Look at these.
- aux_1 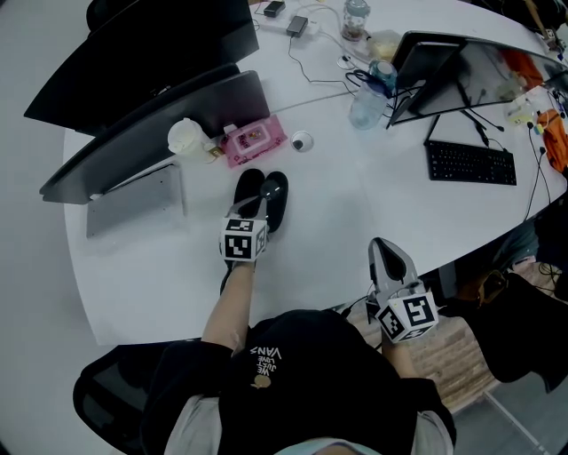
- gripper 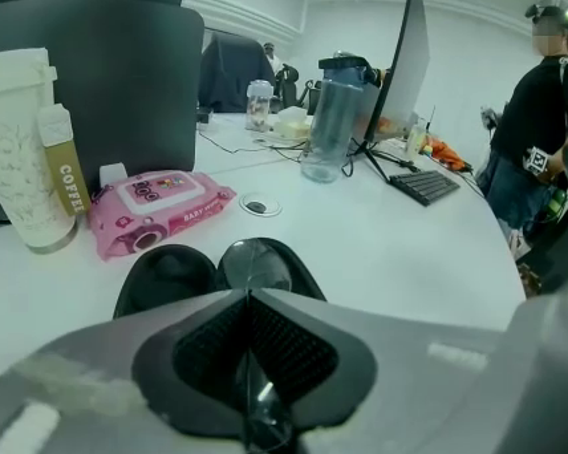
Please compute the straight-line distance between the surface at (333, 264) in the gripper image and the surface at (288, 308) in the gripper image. About 16.1 cm apart.
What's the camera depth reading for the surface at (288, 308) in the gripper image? 9.4 cm.
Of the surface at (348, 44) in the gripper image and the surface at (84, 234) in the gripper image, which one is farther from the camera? Looks like the surface at (348, 44) in the gripper image.
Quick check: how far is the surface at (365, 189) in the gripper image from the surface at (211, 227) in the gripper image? It's about 35.9 cm.
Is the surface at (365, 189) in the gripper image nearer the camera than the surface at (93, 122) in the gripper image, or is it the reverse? Pretty sure it's the surface at (93, 122) in the gripper image.
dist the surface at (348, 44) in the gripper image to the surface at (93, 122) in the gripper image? roughly 385.4 cm
